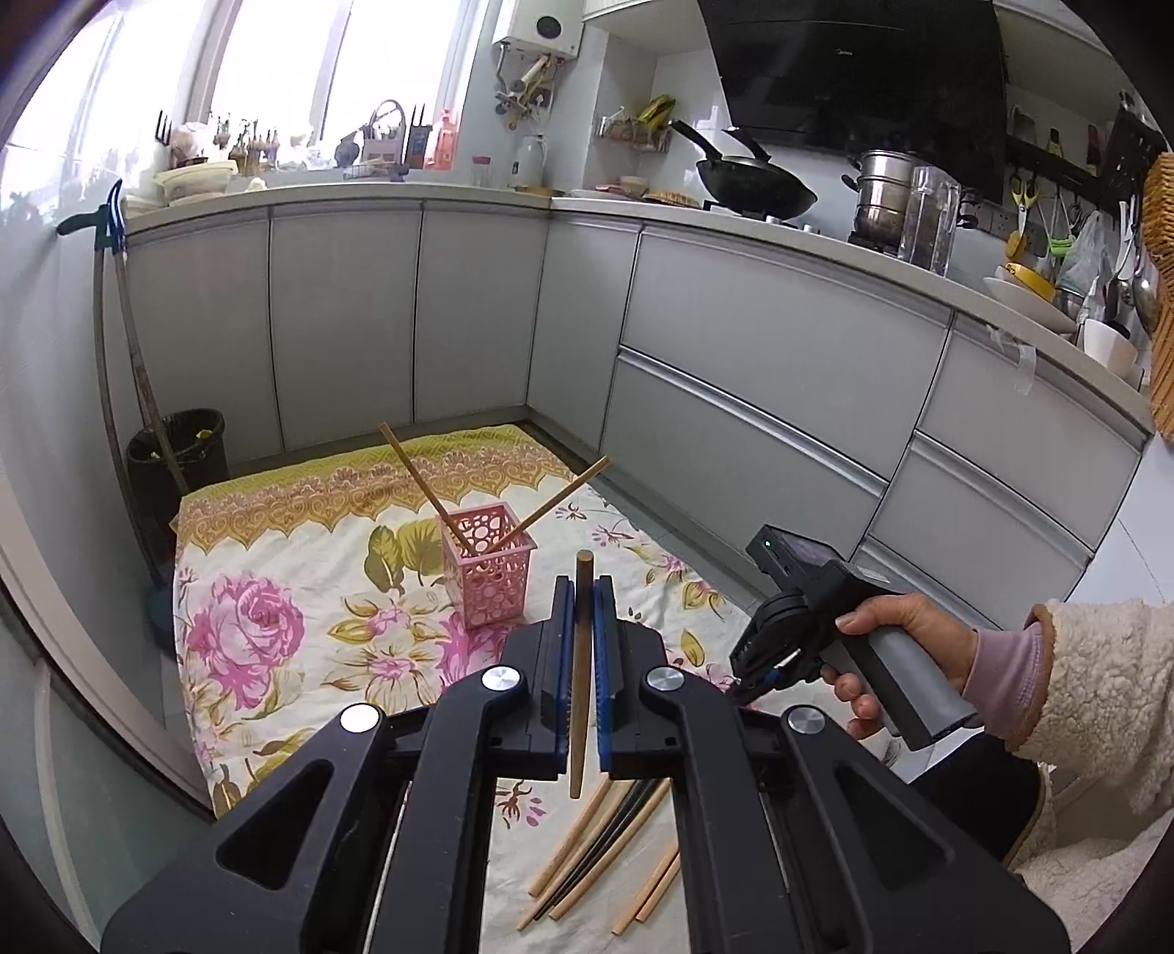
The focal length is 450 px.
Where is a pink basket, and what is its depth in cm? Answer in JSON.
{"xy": [486, 591], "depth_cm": 42.3}
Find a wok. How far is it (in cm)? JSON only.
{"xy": [752, 187], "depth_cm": 89.8}
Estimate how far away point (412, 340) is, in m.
1.160
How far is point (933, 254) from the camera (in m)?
0.577
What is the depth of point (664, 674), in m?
0.081
